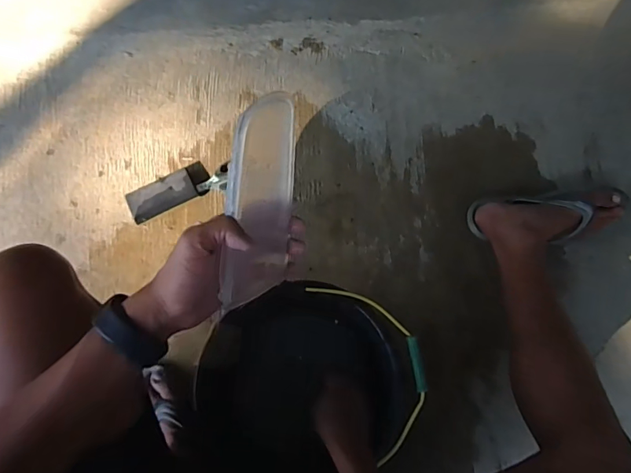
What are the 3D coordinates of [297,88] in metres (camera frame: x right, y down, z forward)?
(-0.040, -0.325, 0.966)

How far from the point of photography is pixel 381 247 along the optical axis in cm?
86.7

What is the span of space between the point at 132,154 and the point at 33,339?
0.553 meters

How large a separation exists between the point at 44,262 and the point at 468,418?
0.711 m

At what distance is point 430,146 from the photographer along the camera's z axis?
91.5 centimetres

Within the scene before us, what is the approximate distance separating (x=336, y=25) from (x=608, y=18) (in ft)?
2.065

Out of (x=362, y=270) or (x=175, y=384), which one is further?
(x=362, y=270)

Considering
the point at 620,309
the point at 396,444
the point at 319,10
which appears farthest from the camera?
the point at 319,10

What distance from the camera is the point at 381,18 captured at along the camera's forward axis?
3.347 ft

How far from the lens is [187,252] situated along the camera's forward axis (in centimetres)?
35.5

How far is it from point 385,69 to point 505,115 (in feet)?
0.922

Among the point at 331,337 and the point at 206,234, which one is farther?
the point at 331,337

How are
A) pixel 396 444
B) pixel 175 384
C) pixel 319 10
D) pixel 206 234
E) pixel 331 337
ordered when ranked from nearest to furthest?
pixel 206 234, pixel 396 444, pixel 331 337, pixel 175 384, pixel 319 10

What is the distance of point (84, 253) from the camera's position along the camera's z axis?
855mm

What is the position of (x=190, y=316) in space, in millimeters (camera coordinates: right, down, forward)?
(-110, 70, 388)

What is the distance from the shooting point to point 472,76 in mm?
982

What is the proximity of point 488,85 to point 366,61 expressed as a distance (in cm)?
27.5

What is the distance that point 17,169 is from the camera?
902 millimetres

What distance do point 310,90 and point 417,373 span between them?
25.12 inches

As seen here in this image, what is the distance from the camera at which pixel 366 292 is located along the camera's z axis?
854 mm

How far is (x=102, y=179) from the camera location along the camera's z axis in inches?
35.54

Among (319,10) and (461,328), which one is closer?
(461,328)

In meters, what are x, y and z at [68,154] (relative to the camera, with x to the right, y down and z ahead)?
(-0.514, -0.172, 0.917)
